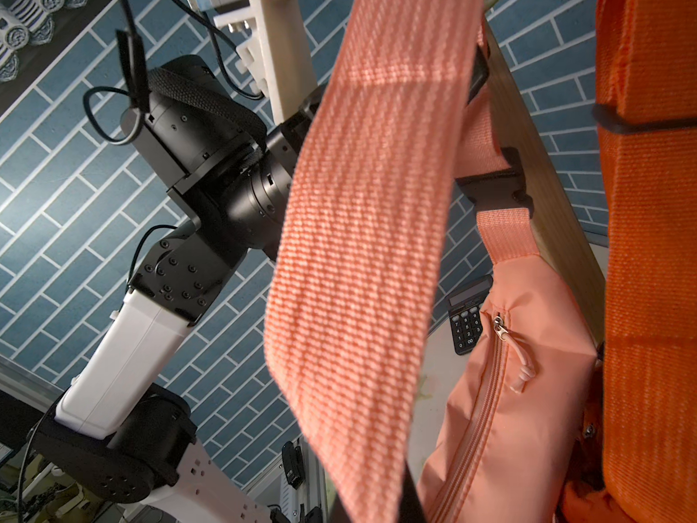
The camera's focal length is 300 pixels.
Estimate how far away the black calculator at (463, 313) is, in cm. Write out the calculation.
Real size ≈ 14.6 cm
Edge pixels: (456, 353), (470, 283)
Size in the image = √((470 − 456)² + (353 − 283)²) = 71 px
Depth = focal length × real size ÷ size in the image = 300 × 14.6 ÷ 71 = 61.7 cm
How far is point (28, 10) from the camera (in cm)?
46.8
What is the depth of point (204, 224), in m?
0.203
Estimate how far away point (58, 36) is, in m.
0.488
